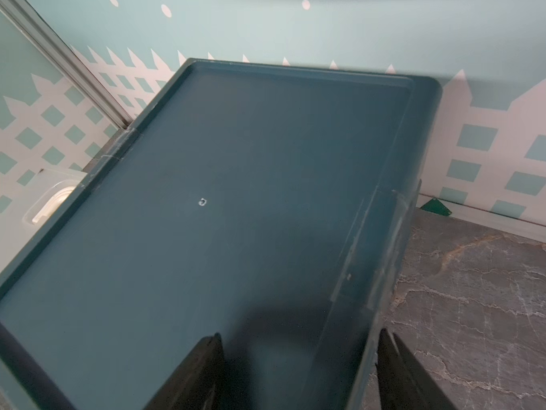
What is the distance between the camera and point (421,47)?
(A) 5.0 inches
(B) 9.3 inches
B

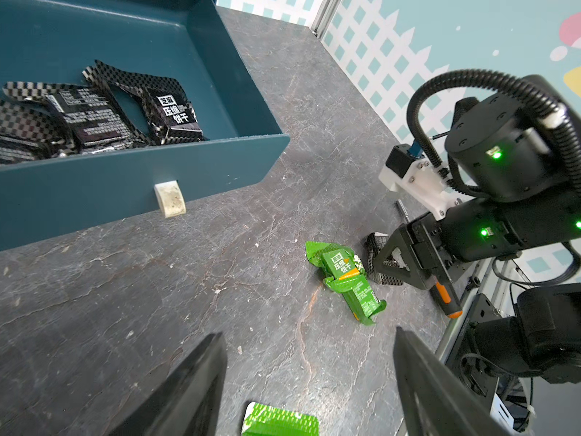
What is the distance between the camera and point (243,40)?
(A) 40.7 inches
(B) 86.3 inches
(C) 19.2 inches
C

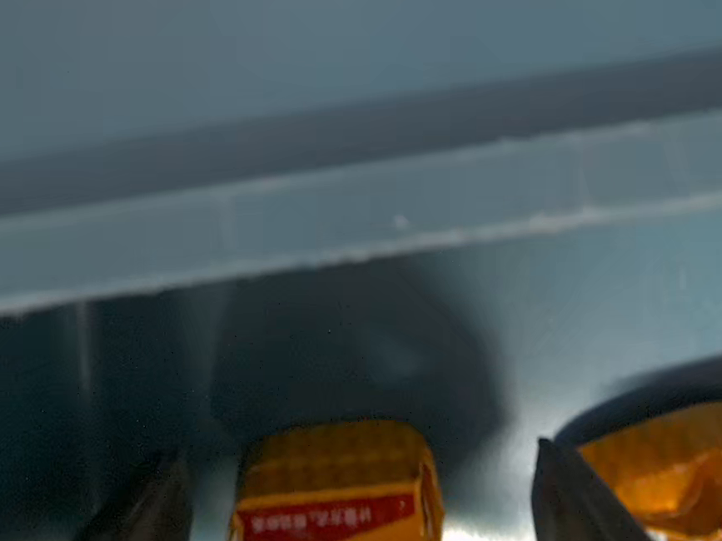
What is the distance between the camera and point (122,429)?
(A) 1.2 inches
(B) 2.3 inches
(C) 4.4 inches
C

